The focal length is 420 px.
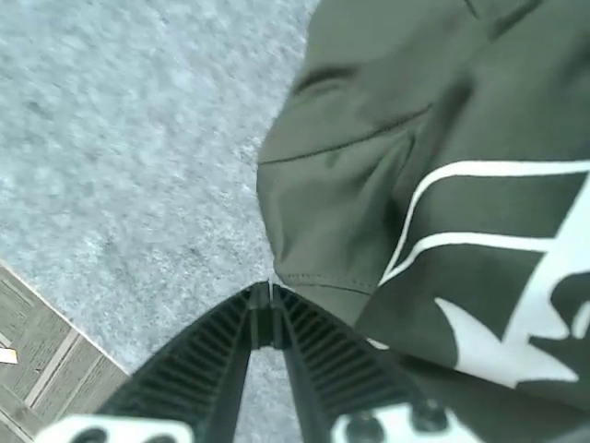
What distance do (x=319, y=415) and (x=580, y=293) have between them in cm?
5.6

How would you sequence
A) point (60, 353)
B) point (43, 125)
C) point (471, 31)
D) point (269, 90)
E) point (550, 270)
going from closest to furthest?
point (550, 270) → point (471, 31) → point (269, 90) → point (43, 125) → point (60, 353)

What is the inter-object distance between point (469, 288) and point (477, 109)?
4.4cm

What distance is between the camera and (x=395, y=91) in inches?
6.30

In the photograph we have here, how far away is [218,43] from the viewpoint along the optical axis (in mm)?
185

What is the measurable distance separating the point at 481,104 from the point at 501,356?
5.9cm

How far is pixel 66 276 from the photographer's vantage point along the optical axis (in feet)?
0.718

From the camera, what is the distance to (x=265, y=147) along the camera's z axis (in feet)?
0.585

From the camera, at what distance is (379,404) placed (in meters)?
0.080

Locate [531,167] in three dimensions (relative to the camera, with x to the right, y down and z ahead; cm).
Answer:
(5.0, -1.2, 8.8)

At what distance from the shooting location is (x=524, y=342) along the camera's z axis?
87 millimetres

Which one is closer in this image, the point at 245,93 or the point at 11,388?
the point at 245,93

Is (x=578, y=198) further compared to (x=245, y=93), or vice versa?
(x=245, y=93)

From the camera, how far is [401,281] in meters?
0.106

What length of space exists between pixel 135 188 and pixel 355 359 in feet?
0.495

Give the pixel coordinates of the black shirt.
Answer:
[442, 167]

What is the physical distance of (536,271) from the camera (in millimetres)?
84

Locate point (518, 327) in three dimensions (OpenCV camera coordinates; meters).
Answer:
(0.047, 0.022, 0.087)
